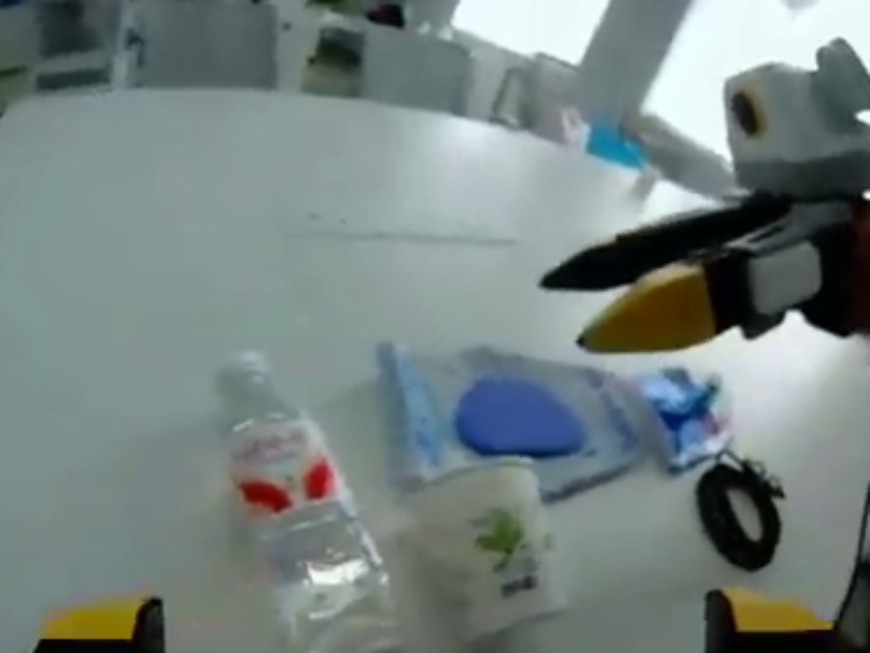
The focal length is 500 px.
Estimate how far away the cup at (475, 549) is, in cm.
24.4
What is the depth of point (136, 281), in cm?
34.8
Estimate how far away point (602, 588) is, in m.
0.286
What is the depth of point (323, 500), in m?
0.212
